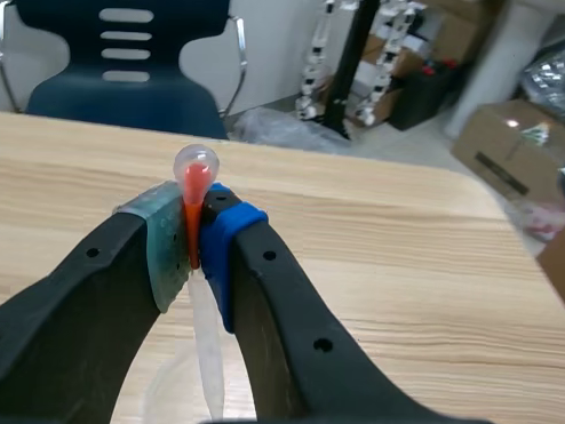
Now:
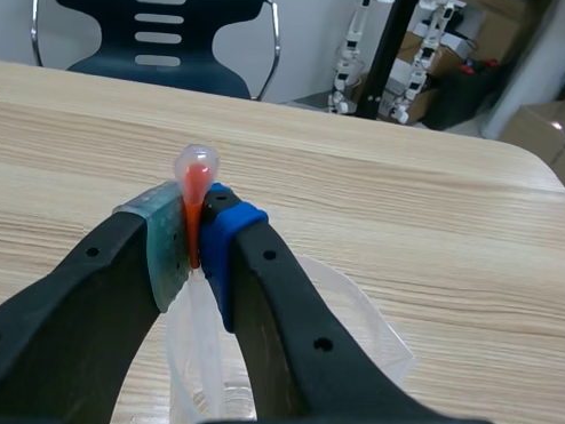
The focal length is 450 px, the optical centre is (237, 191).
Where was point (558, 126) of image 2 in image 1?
[513, 123]
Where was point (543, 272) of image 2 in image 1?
[481, 301]
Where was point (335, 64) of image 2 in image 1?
[302, 70]
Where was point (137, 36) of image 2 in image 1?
[104, 52]
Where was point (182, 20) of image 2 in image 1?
[149, 36]
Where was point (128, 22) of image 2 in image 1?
[94, 40]
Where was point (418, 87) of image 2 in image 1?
[382, 89]
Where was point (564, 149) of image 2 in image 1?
[518, 145]
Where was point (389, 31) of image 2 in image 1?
[353, 37]
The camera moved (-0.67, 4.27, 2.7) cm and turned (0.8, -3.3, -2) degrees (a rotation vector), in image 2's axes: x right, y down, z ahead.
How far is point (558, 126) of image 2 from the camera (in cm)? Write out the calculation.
Match in image 1: (513, 123)
Lens distortion: too large to triangulate
Depth by eye ~ 168.3 cm
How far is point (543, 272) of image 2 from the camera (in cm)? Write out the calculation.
Match in image 1: (481, 301)
Lens distortion: too large to triangulate
Depth by eye ~ 32.5 cm
